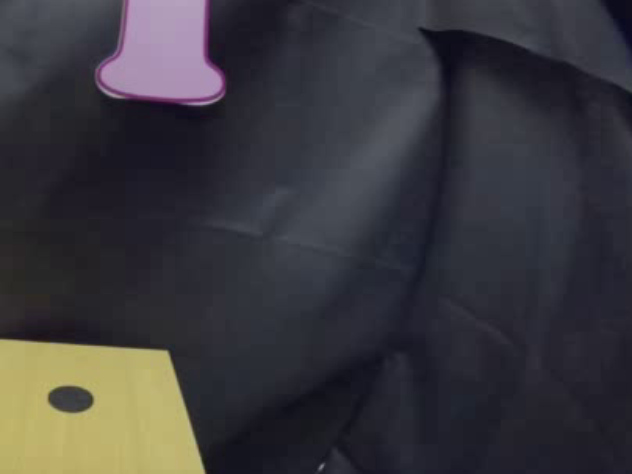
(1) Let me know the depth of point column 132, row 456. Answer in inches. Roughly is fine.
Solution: About 19 inches.
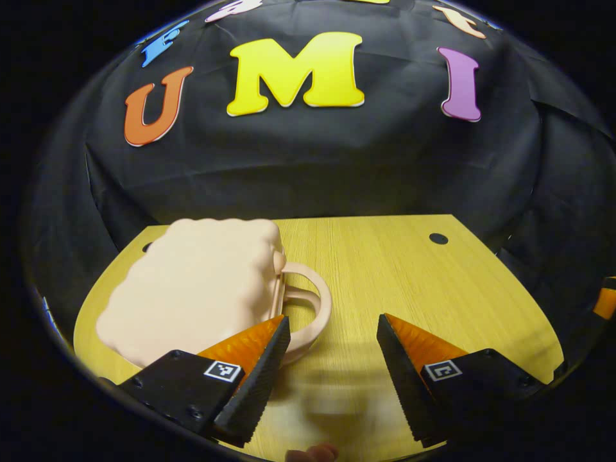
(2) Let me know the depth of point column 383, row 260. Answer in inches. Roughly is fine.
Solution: About 15 inches.
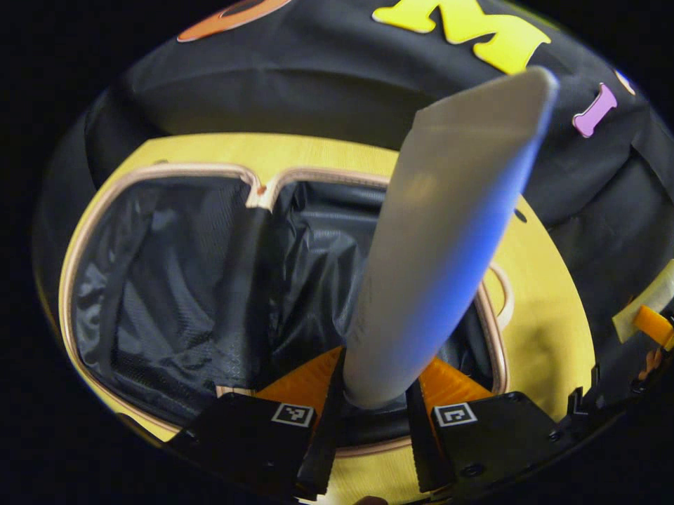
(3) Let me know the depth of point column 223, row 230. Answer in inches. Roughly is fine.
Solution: About 7 inches.
